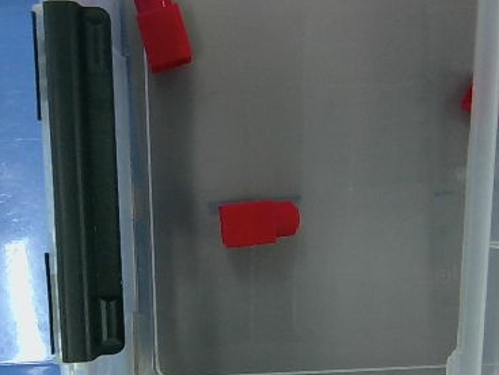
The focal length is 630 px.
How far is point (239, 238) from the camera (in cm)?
45.6
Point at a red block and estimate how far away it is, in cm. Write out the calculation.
Pixel: (164, 38)
Opposite edges: (139, 31), (182, 20)
Apparent size = sqrt((182 - 139)^2 + (31 - 20)^2) = 44 px
Actual size ≈ 3.1 cm
Distance = focal length * actual size / apparent size = 630 * 3.1 / 44 = 44.4 cm
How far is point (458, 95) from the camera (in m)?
0.49
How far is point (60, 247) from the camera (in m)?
0.32
